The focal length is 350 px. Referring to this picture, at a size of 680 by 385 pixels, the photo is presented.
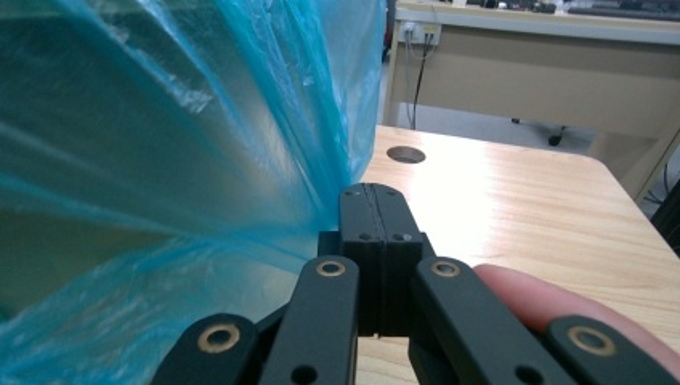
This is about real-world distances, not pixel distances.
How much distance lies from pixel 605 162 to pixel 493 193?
1922 millimetres

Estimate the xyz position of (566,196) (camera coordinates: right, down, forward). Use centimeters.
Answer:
(25.0, 0.5, 38.0)

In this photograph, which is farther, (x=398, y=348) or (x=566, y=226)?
(x=566, y=226)

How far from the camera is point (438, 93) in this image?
1564 millimetres

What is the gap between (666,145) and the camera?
56.04 inches

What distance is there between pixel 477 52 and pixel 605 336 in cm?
159.5

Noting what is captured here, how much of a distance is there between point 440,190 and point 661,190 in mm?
1825

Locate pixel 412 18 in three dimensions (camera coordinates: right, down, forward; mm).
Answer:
(304, -713, 1425)

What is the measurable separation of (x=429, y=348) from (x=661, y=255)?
35.3 cm

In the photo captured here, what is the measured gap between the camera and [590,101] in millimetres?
1423

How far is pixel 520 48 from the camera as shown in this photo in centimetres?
138.6

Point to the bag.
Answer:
(199, 121)

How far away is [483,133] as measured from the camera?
2222 mm

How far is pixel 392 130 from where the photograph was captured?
1.686ft

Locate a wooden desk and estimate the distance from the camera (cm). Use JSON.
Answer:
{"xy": [544, 72], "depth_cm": 141.0}

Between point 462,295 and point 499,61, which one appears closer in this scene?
point 462,295

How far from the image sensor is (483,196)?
373 mm

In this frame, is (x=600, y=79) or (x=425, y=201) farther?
(x=600, y=79)

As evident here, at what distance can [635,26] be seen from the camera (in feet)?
4.090
